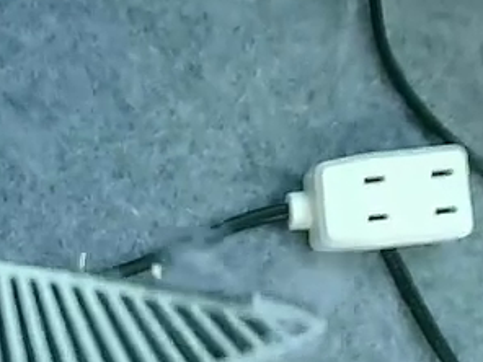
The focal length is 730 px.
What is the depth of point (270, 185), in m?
0.254
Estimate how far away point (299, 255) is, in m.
0.255
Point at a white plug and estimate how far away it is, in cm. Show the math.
Position in the image: (385, 198)
Opposite edges: (289, 210), (469, 191)
Size in pixels = √((469 − 289)² + (210 − 191)²) = 181 px
Real size ≈ 6.2 cm
Distance from the camera = focal length × real size ÷ size in pixels = 730 × 6.2 ÷ 181 = 25.0 cm
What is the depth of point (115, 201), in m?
0.249
